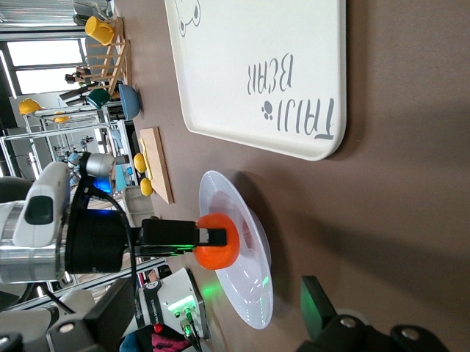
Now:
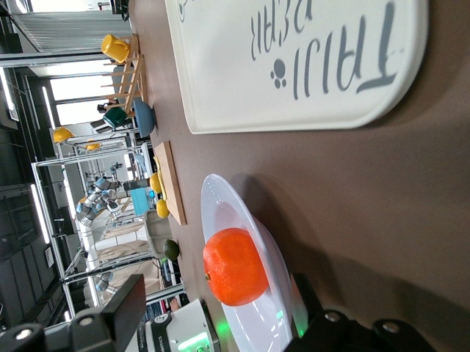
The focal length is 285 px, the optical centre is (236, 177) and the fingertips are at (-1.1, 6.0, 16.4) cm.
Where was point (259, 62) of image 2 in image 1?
[253, 97]
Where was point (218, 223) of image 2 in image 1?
[213, 206]
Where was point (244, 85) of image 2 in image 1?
[240, 108]
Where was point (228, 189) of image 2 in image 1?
[226, 183]
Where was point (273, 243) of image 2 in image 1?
[258, 221]
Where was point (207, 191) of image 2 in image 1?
[207, 182]
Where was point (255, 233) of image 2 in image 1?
[248, 217]
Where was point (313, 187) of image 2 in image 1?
[288, 187]
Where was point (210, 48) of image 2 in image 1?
[211, 70]
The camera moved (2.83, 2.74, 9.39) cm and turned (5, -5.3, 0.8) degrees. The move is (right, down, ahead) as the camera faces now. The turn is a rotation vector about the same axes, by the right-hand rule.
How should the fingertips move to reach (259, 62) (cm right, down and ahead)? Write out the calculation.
Same point in image 1: (253, 97)
Lens distortion: small
With the camera's turn undone = (253, 97) rotated by (-5, 5.3, -0.8) degrees = (278, 122)
Shift in y = 122 - 62 = 60 px
Pixels from centre = 122 - 177 = -55 px
Depth = (focal length · move down - pixels from centre · move ahead) / shift = (285 · 2.74 - (-55) · 9.39) / 60 = (780.9 - (-516.45)) / 60 = 1297.35 / 60 = 21.6 cm
Right of the camera = (x - centre x) · depth / focal length = (259 - 236) · 21.6 / 285 = 1.7 cm
Down from the camera = (y - centre y) · depth / focal length = (62 - 177) · 21.6 / 285 = -8.7 cm
Offset = (right, down, depth) - fingertips = (1.7, -8.7, 21.6) - (-1.1, 6.0, 16.4) = (2.8, -14.7, 5.2) cm
Would closing now pinch that exact spot? no
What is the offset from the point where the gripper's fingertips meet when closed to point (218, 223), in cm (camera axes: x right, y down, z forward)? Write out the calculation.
Same point in image 1: (213, 206)
Lens distortion: small
With the camera's turn undone = (213, 206) rotated by (-5, 5.3, -0.8) degrees = (240, 231)
Shift in x = 240 - 218 = 22 px
Pixels from centre = 240 - 236 = 4 px
Depth = (focal length · move right - pixels from centre · move ahead) / shift = (285 · 2.83 - 4 · 9.39) / 22 = (806.55 - 37.56) / 22 = 768.99 / 22 = 35.0 cm
Right of the camera = (x - centre x) · depth / focal length = (218 - 236) · 35.0 / 285 = -2.2 cm
Down from the camera = (y - centre y) · depth / focal length = (223 - 177) · 35.0 / 285 = 5.6 cm
Offset = (right, down, depth) - fingertips = (-2.2, 5.6, 35.0) - (-1.1, 6.0, 16.4) = (-1.1, -0.4, 18.6) cm
Would closing now pinch that exact spot? no
